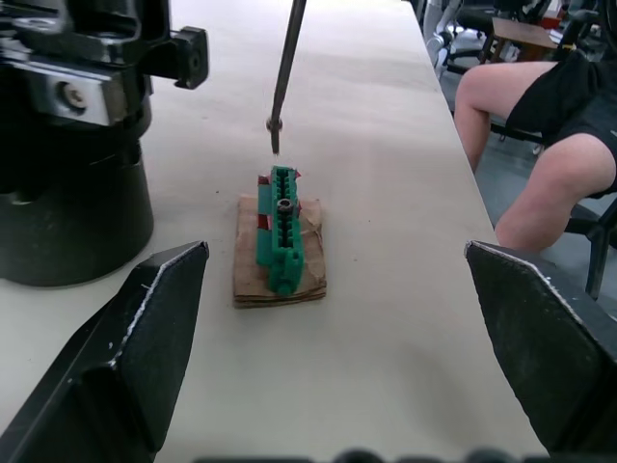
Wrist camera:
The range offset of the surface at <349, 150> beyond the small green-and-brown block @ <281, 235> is 7 centimeters.
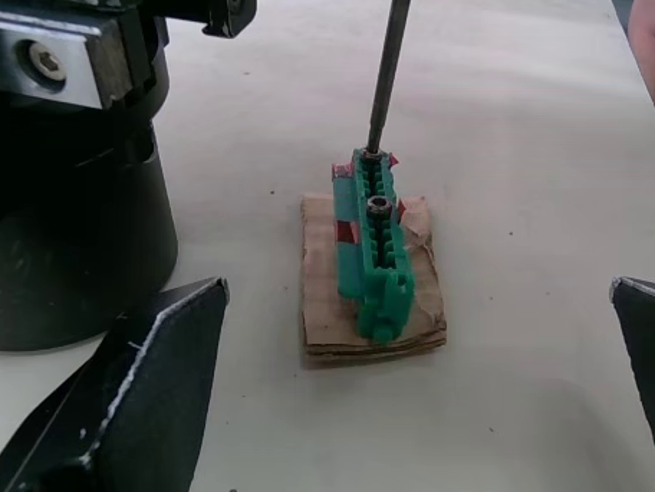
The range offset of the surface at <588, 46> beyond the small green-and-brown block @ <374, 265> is 12 centimeters.
